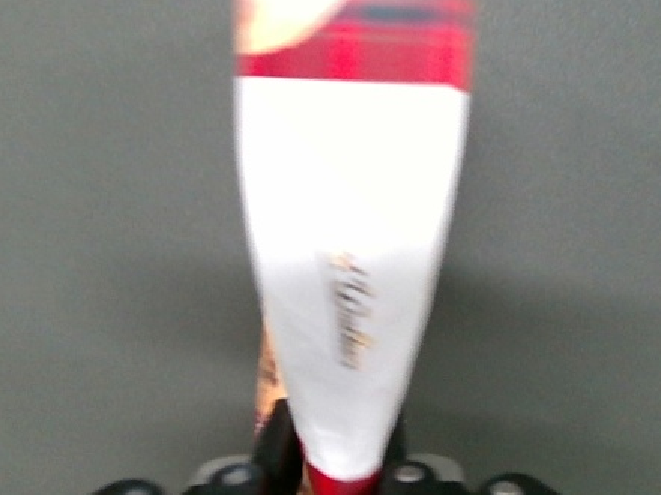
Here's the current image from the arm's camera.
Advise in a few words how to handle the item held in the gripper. Grip gently to avoid crushing it.
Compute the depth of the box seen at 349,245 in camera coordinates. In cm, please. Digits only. 10.0
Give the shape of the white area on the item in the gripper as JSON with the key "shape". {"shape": "tapered, narrower toward the gripper"}
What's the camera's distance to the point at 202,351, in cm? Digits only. 20.8
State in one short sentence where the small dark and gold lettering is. The lettering is on the white part of the held item.
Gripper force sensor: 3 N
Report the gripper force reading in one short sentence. The gripper force sensor reads 3 N.
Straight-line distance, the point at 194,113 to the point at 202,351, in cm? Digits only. 8.2
